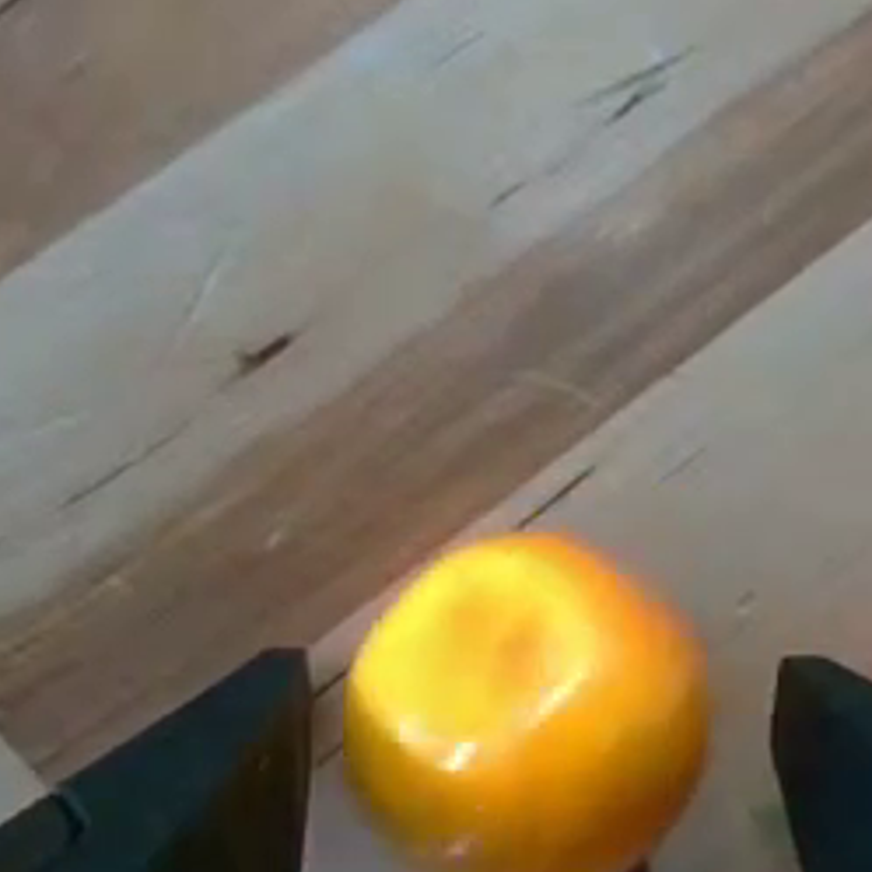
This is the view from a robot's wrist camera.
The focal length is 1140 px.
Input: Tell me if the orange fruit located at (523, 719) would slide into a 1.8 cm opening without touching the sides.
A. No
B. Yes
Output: A. No
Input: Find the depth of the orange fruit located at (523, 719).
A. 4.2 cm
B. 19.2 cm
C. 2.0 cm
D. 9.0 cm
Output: D. 9.0 cm
